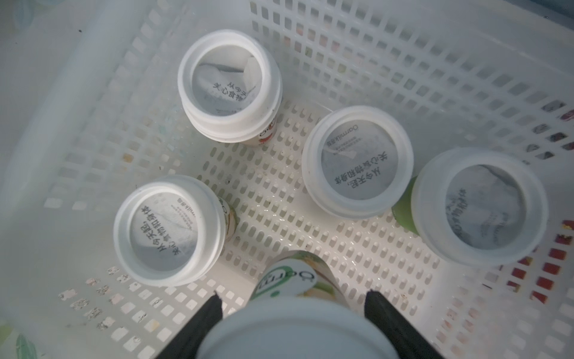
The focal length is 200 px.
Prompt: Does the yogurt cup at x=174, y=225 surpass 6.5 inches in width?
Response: No.

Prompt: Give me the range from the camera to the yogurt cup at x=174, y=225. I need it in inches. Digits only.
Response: 5.7

